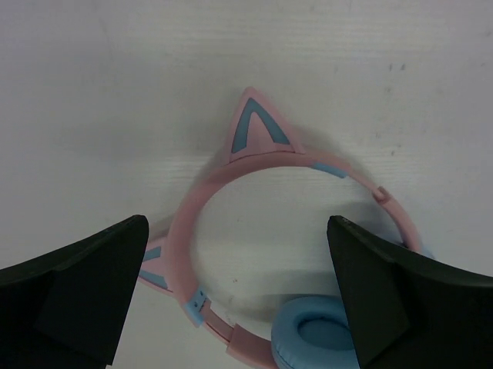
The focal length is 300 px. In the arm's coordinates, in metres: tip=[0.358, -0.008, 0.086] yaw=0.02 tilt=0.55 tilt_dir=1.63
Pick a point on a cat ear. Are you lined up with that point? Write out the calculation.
Cat ear: pixel (259, 131)
Going straight down, the gripper lands at: (243, 174)
Gap right in the picture ≈ 0.011 m
Gap up in the picture ≈ 0.036 m
Picture right, in the arm's axes = (cos(yaw), sin(yaw)) = (cos(0.02), sin(0.02)) = (1.000, 0.020)
Picture up, in the arm's axes = (-sin(yaw), cos(yaw)) = (-0.020, 1.000)
Move = gap right × picture right + gap up × picture up = 0.011 × (1.000, 0.020) + 0.036 × (-0.020, 1.000) = (0.010, 0.036) m
Goal = tip + move = (0.358, -0.008) + (0.010, 0.036) = (0.368, 0.028) m
Length of the move = √(0.010² + 0.036²) = 0.037 m
Lined up (within 0.02 m)? 0.037 ≥ 0.02, so no
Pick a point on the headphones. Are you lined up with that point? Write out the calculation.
Headphones: pixel (310, 336)
Going straight down, the gripper lands at: (243, 174)
Gap right in the picture ≈ 0.052 m
Gap up in the picture ≈ -0.119 m
Picture right, in the arm's axes = (cos(yaw), sin(yaw)) = (cos(0.02), sin(0.02)) = (1.000, 0.020)
Picture up, in the arm's axes = (-sin(yaw), cos(yaw)) = (-0.020, 1.000)
Move = gap right × picture right + gap up × picture up = 0.052 × (1.000, 0.020) + (-0.119) × (-0.020, 1.000) = (0.054, -0.118) m
Goal = tip + move = (0.358, -0.008) + (0.054, -0.118) = (0.412, -0.126) m
Length of the move = √(0.054² + (-0.118)²) = 0.130 m
Lined up (within 0.02 m)? 0.130 ≥ 0.02, so no
